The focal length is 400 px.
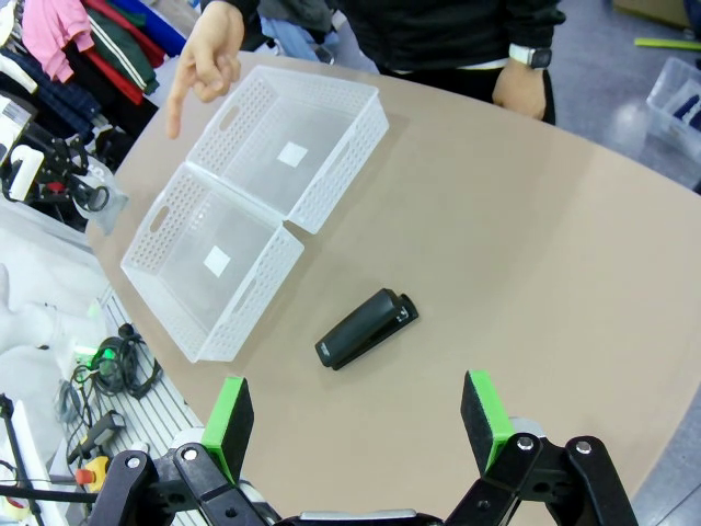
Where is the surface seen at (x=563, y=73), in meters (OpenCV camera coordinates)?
(0.937, -0.871, 1.434)

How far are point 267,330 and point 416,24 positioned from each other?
1.644 ft

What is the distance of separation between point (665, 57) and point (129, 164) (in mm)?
2157

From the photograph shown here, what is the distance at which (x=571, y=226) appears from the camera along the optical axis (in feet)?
1.298

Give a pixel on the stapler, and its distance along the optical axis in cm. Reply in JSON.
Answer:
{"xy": [366, 328], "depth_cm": 42.1}

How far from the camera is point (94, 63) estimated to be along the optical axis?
1.395 metres

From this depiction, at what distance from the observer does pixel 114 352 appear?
875 millimetres

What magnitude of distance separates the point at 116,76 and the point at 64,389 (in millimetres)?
1400

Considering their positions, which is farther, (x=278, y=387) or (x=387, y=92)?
(x=387, y=92)

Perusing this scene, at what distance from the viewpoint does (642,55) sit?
127.4cm

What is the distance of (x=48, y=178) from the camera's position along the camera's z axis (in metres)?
0.498

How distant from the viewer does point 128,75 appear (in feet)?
4.978

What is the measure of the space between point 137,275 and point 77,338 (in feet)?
1.363

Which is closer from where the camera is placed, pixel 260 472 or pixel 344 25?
pixel 260 472

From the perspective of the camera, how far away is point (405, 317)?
16.94 inches

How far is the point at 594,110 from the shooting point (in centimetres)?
132.3

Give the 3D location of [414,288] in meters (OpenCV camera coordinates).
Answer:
(0.073, 0.020, 0.455)

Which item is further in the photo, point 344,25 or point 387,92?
point 344,25
